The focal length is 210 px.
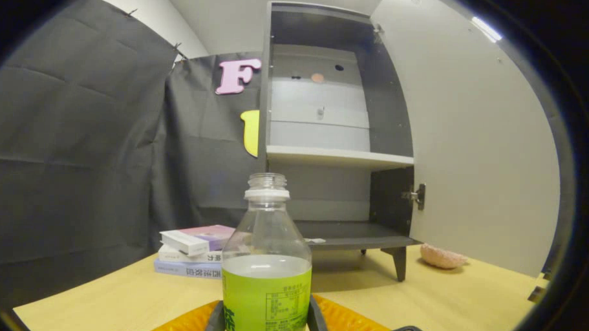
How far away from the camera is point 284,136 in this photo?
2.411ft

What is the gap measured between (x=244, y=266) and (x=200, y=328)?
54mm

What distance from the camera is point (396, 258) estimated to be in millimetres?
423

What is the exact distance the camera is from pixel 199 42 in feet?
7.536

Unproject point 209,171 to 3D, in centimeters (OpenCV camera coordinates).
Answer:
(-43.5, 2.9, 99.5)

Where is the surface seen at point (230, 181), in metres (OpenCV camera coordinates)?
(-0.318, 0.087, 0.991)

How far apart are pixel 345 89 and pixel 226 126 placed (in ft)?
2.221

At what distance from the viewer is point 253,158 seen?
1.042 m

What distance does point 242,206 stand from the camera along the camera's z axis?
0.956m

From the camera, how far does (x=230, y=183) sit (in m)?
0.988

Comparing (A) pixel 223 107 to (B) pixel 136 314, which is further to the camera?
(A) pixel 223 107

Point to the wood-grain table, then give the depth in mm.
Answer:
[106, 306], 164 mm

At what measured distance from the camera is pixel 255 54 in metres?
1.327

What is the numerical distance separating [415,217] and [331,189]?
329 millimetres

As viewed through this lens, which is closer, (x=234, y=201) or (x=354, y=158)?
(x=354, y=158)

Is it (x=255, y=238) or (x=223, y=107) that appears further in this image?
(x=223, y=107)

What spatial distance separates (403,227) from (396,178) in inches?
6.05

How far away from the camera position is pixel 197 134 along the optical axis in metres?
1.053
